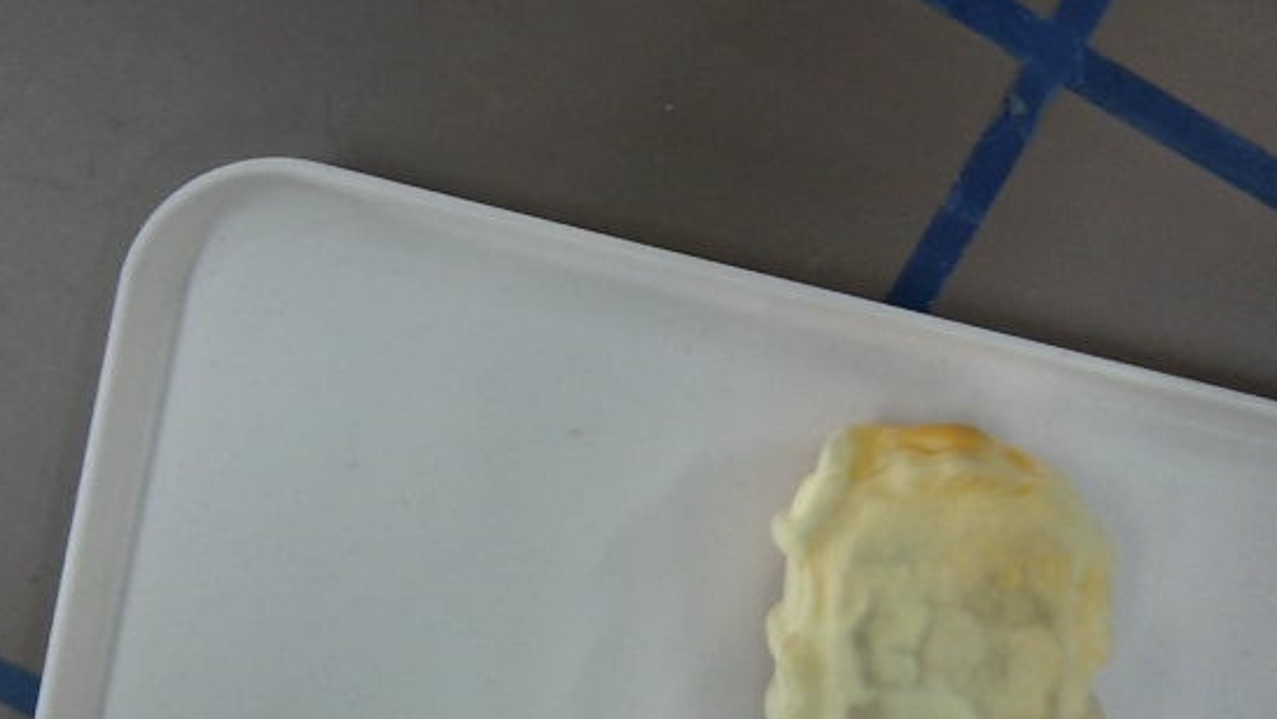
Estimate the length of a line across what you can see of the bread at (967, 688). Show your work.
Actual span ≈ 6.4 cm
Endpoints: (771, 688), (1091, 688)
Span in pixels = 1091 - 771 = 320 px
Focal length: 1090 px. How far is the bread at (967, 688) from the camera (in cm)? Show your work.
Depth = focal length · actual span / span in pixels = 1090 · 6.4 / 320 = 21.8 cm
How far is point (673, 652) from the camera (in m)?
0.251
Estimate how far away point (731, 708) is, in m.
0.253
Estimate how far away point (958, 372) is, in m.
0.243
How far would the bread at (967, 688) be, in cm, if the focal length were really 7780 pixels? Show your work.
Depth = focal length · actual span / span in pixels = 7780 · 6.4 / 320 = 155.6 cm
